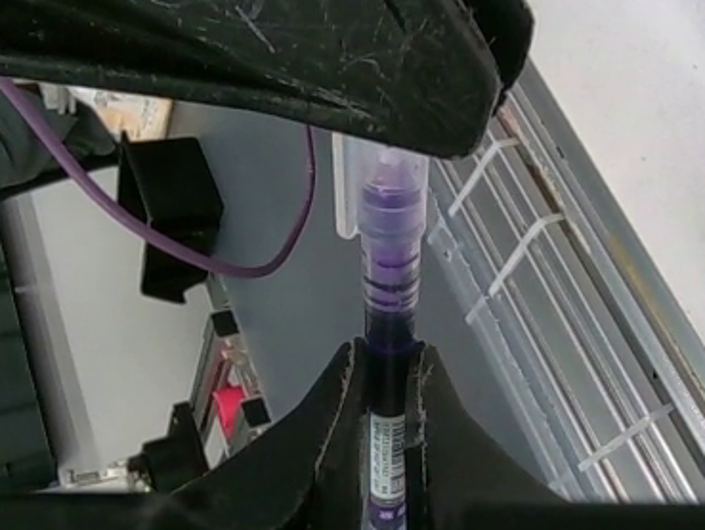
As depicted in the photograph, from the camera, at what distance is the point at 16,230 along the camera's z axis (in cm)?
248.4

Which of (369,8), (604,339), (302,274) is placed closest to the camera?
(369,8)

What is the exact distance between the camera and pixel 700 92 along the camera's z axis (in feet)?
0.828

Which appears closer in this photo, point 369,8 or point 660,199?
point 369,8

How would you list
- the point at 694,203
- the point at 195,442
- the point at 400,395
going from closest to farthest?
the point at 400,395 < the point at 694,203 < the point at 195,442

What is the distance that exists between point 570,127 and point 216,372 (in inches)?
26.55

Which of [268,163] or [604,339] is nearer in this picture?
[604,339]

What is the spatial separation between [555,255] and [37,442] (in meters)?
2.107

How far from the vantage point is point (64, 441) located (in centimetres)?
217.5

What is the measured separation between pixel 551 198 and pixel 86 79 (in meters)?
0.277

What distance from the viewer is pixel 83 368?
2298 mm

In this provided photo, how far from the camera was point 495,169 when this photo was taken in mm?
375

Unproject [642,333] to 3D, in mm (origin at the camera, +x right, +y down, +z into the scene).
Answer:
(123, 29, 307)

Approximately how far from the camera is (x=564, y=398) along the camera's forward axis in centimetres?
35.7

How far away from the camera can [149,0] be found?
95 mm

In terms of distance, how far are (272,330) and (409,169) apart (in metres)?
0.634

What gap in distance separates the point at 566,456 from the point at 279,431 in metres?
0.298

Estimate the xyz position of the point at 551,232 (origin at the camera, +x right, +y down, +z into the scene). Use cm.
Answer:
(9.4, -1.5, 34.7)

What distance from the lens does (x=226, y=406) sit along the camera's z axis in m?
0.900

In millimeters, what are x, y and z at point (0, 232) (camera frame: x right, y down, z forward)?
(-1098, -101, 2456)

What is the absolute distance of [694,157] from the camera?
260mm

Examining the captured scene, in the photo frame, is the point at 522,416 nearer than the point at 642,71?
No

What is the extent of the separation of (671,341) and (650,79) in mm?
104
